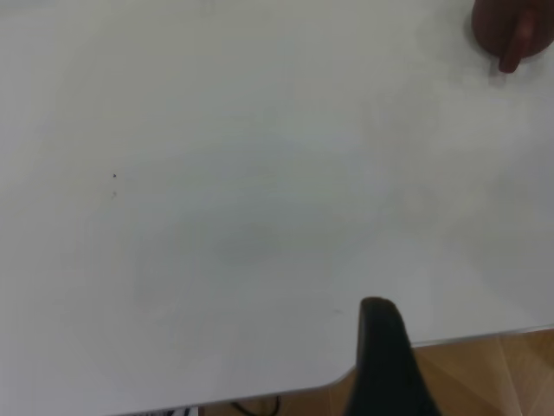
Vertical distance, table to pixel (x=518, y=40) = 2.6 inches.
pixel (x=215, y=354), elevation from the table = 0.0 inches.
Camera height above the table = 19.0 inches.
